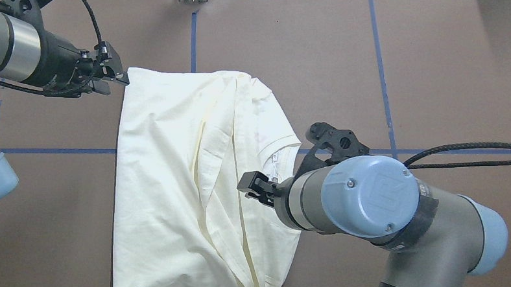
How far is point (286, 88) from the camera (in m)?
0.955
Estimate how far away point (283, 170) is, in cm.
87.7
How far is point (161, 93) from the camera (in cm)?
92.1
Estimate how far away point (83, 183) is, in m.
0.872
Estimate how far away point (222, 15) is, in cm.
102.1
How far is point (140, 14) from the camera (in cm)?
102.4
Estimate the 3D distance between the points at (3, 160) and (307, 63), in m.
0.670
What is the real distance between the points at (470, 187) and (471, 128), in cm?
13.6
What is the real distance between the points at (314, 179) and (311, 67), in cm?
56.0
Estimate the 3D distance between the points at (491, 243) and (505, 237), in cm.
1.7
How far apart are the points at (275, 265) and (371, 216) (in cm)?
41.4
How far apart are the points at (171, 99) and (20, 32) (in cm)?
40.1
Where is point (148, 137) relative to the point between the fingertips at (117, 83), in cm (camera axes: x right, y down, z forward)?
3.4, 6.5, 15.0
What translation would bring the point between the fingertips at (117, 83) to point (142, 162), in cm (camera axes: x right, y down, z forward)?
2.5, 11.9, 12.1
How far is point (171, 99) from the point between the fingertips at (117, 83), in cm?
18.1
